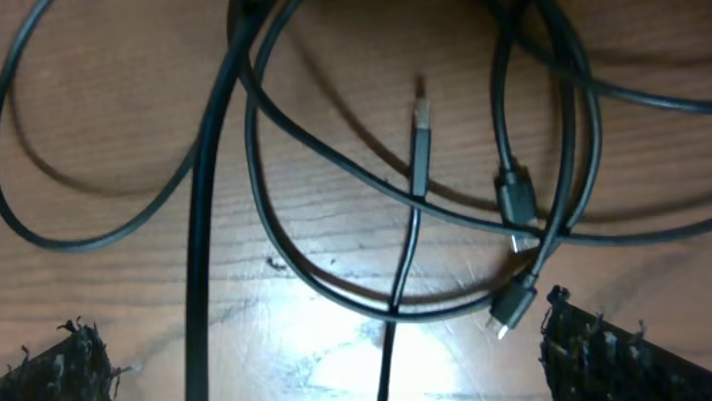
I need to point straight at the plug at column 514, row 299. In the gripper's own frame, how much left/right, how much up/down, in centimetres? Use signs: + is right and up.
(8.5, -4.4)
